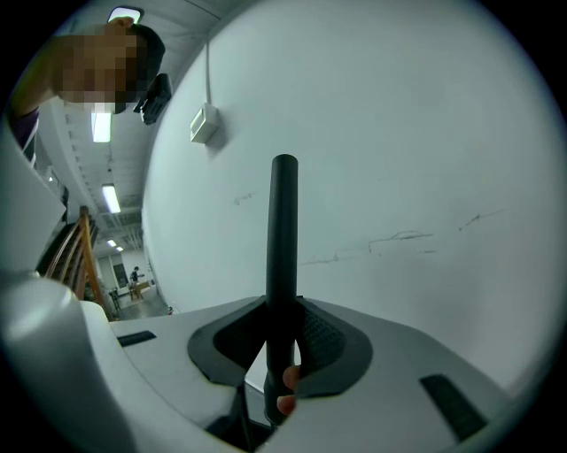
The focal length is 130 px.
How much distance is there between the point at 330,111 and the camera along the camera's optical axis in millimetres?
159

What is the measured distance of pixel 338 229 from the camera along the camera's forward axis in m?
0.186

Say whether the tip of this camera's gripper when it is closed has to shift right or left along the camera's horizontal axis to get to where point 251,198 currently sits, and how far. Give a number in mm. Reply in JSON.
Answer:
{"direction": "left", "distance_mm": 60}

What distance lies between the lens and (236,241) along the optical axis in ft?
1.028

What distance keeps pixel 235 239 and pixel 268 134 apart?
9.49 inches

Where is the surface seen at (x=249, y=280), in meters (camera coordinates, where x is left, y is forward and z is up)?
(0.084, 0.312, -0.130)

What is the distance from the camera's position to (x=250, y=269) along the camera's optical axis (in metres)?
0.302

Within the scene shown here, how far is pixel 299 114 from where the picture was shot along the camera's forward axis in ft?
0.607

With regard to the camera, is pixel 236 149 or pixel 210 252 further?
pixel 210 252

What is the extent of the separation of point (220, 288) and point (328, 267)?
0.384 m

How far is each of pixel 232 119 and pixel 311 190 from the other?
0.912ft

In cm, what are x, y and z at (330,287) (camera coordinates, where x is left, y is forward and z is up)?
(-7.7, 20.5, -9.9)

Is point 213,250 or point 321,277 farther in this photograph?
point 213,250

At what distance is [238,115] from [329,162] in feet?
0.839

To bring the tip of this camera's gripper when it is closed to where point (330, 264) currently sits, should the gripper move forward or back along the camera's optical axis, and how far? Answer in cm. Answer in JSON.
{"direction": "forward", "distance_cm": 9.4}

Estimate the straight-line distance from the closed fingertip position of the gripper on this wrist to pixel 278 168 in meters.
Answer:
0.099

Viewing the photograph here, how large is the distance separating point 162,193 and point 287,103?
96.5 centimetres

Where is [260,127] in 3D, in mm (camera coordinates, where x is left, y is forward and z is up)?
(47, 229, 202)

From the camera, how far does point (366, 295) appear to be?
174 millimetres

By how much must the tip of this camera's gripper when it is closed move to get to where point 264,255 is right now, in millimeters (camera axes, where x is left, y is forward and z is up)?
(33, 164, -2)

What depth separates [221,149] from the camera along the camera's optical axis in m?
0.298

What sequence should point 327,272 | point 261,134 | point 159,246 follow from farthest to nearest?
1. point 159,246
2. point 261,134
3. point 327,272

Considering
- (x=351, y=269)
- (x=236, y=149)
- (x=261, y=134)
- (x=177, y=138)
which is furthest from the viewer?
(x=177, y=138)

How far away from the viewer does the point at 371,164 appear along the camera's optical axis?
0.148 m

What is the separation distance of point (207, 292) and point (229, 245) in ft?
1.062

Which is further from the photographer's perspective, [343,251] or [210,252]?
[210,252]

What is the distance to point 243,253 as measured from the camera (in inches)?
12.06
